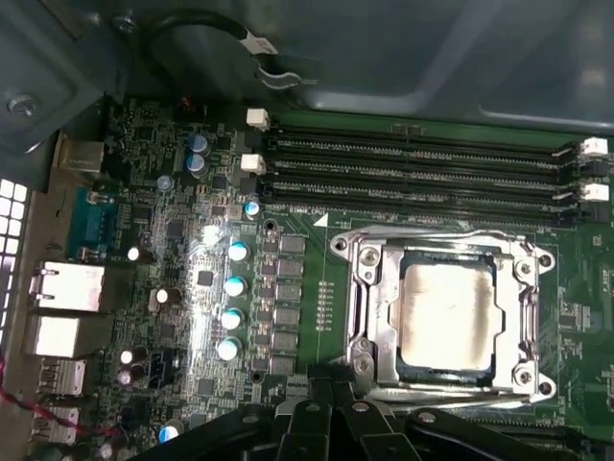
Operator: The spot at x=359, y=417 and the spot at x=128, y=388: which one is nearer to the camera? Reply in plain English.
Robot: That's the spot at x=359, y=417.
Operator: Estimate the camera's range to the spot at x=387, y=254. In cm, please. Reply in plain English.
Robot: Its depth is about 16.7 cm.
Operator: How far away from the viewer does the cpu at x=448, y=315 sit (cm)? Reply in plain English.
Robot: The cpu at x=448, y=315 sits about 16.3 cm away.
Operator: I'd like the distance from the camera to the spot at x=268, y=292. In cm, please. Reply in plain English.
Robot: Close to 16.9 cm.
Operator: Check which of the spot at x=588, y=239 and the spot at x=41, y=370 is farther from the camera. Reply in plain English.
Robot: Looks like the spot at x=588, y=239.
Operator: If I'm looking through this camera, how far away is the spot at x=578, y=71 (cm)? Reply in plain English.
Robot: Approximately 14.0 cm.
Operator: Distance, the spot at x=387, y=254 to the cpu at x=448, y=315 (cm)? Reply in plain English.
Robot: Somewhere around 3.7 cm.
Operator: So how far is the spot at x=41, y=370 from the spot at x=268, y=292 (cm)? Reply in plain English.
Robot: That's roughly 9.5 cm.
